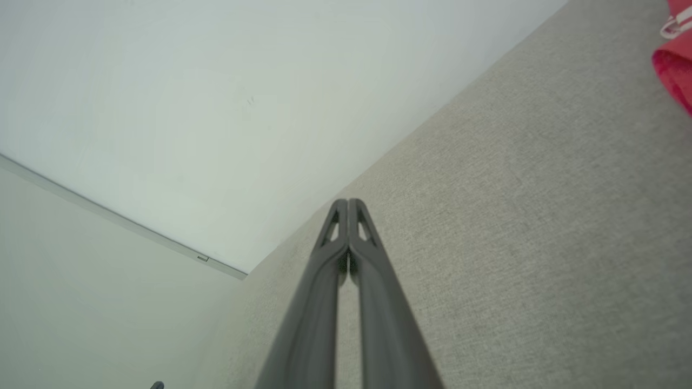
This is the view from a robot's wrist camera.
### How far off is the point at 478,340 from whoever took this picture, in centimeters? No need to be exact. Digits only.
18

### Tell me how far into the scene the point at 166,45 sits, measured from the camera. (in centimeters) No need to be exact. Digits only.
55

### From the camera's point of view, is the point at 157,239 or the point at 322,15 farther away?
point at 157,239

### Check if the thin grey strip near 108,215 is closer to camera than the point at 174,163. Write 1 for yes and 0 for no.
0

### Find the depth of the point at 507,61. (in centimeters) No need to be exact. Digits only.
35

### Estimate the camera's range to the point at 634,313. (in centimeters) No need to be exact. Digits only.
13

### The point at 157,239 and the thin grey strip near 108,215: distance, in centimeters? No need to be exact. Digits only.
17

